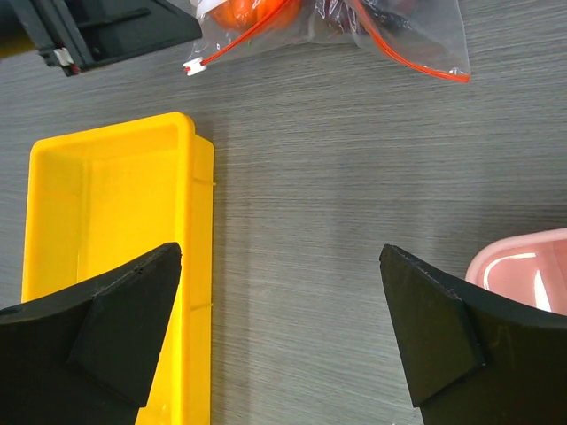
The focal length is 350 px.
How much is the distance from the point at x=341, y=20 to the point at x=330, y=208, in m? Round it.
roughly 0.16 m
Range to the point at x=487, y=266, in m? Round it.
roughly 0.26 m
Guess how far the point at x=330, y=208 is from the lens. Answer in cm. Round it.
roughly 32 cm
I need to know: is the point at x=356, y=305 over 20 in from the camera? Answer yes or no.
no
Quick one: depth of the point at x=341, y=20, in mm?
roughly 291 mm
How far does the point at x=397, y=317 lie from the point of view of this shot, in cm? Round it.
roughly 13 cm
